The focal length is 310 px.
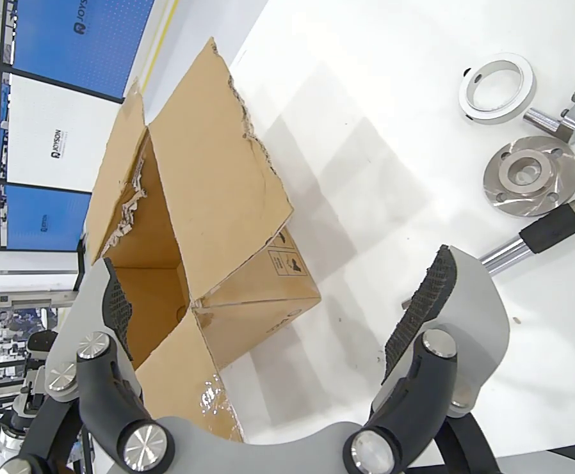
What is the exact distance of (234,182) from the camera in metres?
0.23

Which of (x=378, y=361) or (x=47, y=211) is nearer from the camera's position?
(x=378, y=361)

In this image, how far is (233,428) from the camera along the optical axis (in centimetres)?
21.1

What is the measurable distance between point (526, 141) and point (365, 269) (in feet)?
0.56

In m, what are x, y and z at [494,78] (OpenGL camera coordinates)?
(0.162, 0.125, -0.237)

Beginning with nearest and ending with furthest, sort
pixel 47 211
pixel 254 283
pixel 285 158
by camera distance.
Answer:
pixel 254 283 → pixel 285 158 → pixel 47 211

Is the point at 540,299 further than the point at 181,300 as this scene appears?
No

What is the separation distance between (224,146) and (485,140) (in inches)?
8.20

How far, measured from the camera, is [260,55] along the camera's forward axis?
0.46m

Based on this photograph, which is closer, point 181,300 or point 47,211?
point 181,300

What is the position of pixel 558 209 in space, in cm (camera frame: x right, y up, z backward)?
(17.4, 1.8, -19.4)

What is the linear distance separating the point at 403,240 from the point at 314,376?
0.621 ft

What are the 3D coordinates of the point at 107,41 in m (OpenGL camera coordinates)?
(-1.558, 1.688, -2.458)

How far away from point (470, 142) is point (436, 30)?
11.3cm

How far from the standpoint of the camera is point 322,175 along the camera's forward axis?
1.186 feet

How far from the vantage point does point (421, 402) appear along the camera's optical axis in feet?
0.24

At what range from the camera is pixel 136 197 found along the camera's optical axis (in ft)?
1.36

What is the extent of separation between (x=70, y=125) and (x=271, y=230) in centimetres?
368.2

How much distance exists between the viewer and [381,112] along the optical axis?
309mm

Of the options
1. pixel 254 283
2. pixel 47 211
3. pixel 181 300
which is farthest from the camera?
pixel 47 211

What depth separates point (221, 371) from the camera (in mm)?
492

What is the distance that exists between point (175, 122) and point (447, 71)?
0.26 meters

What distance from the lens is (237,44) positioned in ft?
5.53
